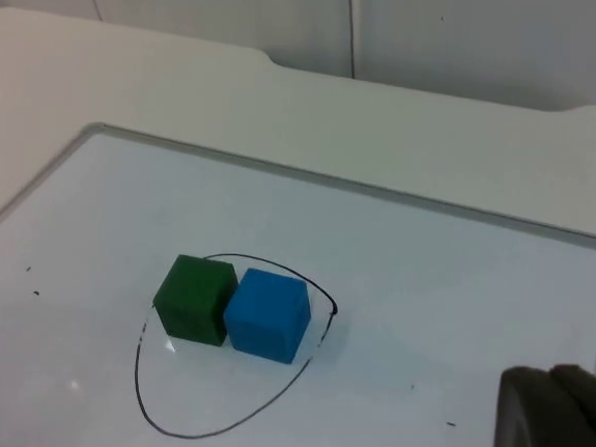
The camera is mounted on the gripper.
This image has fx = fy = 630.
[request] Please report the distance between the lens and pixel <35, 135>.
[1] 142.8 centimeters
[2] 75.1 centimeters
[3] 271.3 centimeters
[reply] [2]
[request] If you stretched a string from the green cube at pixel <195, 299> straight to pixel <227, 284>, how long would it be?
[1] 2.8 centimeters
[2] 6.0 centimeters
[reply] [1]
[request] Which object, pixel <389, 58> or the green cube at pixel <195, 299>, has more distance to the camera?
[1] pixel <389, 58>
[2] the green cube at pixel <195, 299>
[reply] [1]
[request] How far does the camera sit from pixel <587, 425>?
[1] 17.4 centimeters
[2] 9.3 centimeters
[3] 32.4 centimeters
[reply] [2]
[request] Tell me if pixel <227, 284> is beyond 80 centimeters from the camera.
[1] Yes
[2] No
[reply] [2]
